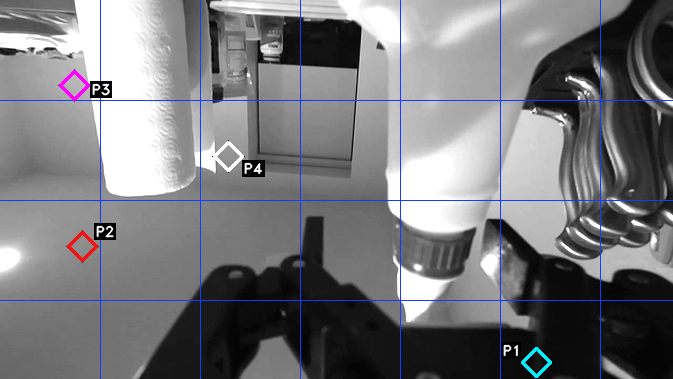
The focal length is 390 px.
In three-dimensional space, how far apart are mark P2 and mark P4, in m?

1.82

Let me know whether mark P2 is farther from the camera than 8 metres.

no

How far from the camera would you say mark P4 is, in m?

4.71

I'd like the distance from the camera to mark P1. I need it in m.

0.07

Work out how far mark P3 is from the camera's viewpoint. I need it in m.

4.06

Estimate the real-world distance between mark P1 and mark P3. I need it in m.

5.00

